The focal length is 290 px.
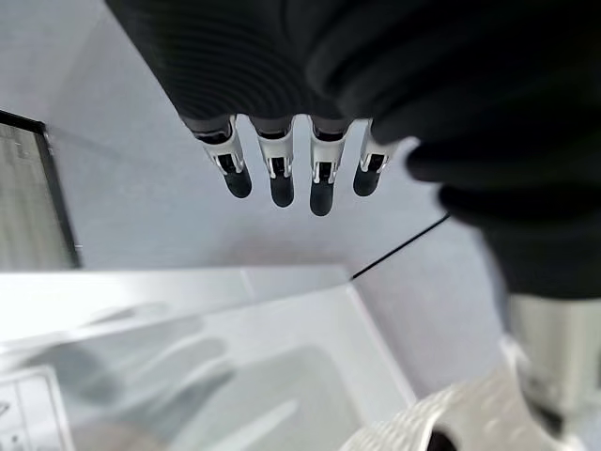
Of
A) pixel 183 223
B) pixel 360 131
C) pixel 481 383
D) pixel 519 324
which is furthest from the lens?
pixel 183 223

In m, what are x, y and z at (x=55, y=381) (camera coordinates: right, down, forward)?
(-0.118, 0.065, 0.138)

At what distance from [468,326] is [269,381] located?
0.334m

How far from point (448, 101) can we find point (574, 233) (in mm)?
42

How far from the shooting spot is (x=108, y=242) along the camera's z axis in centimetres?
71.2

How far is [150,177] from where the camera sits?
67.5 centimetres

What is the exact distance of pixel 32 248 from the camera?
0.812 m

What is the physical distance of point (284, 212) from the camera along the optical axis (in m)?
0.553

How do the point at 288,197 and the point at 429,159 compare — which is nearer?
the point at 429,159

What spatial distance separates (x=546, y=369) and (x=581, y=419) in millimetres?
57

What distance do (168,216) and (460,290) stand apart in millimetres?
592

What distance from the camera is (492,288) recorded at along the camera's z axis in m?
0.431

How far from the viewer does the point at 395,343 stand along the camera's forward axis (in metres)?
0.472

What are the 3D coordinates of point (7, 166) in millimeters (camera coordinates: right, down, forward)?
(-905, -233, 877)

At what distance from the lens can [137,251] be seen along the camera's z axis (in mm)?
679

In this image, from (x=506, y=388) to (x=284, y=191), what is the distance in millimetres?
154

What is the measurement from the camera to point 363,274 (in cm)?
49.6

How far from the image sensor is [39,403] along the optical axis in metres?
0.129

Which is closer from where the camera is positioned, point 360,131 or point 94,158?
point 360,131

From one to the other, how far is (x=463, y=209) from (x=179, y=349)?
19.7 cm

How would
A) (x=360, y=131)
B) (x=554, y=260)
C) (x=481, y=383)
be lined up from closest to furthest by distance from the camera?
1. (x=554, y=260)
2. (x=481, y=383)
3. (x=360, y=131)

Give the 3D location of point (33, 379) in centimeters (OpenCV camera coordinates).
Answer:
(-12.3, 6.1, 13.1)

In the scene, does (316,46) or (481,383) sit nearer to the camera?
(316,46)
